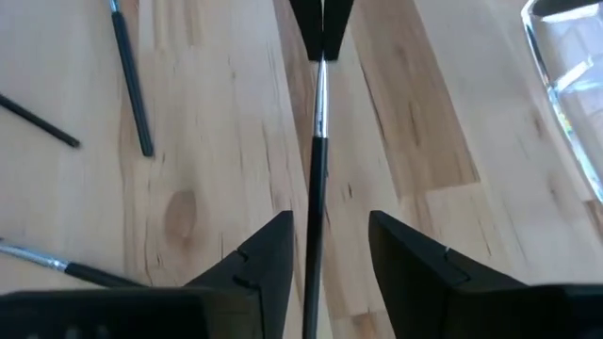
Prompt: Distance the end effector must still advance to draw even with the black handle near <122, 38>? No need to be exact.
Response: Approx. 110 mm.

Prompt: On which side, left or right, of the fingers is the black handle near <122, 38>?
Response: left

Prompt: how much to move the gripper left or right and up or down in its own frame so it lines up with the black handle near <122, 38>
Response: Left by 126 mm / up by 67 mm.

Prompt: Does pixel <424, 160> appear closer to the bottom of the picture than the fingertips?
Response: No.

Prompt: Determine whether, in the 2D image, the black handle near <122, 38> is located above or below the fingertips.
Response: Above.

